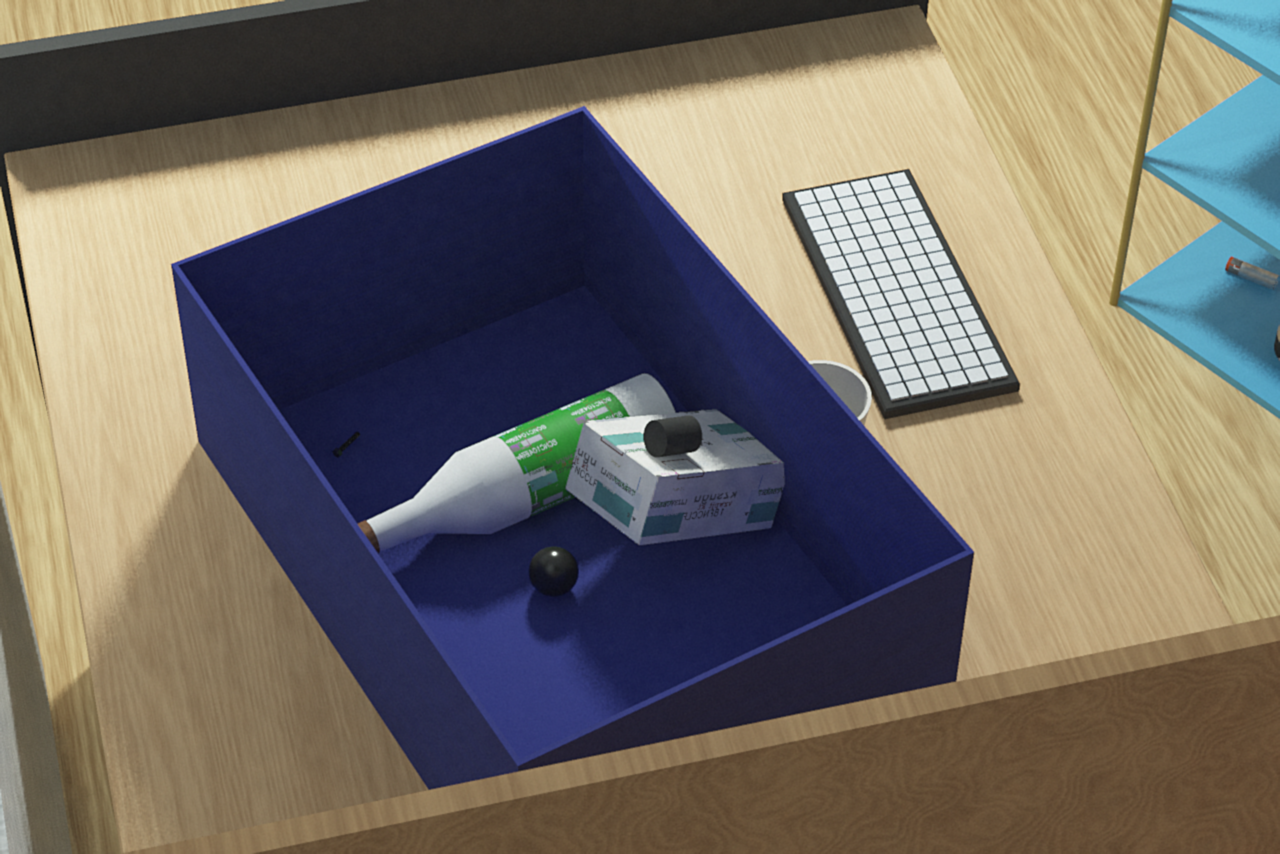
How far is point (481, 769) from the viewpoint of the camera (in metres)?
2.192

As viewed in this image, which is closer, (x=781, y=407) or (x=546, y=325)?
(x=781, y=407)

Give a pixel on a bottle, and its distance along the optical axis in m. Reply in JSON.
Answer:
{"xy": [511, 470], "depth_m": 2.492}

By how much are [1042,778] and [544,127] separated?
861 millimetres

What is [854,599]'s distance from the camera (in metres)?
2.467

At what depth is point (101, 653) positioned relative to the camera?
8.033 feet

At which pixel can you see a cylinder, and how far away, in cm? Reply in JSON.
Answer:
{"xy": [672, 436], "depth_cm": 241.5}

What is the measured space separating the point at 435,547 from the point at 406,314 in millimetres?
238

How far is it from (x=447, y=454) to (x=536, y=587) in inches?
7.46

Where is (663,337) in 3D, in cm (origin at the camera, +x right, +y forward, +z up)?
(2.1, 262.2, 8.0)

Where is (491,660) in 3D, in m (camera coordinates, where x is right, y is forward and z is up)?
(-0.124, 2.442, -0.195)

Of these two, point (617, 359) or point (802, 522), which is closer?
point (802, 522)

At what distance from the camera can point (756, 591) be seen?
2.495 meters

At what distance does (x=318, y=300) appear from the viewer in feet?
8.427

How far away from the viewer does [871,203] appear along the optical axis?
9.205 feet

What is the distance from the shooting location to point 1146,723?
76.97 inches

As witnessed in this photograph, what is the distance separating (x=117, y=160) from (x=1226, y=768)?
1.341 m

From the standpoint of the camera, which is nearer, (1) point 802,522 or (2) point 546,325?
(1) point 802,522

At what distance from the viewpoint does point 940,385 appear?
2642mm
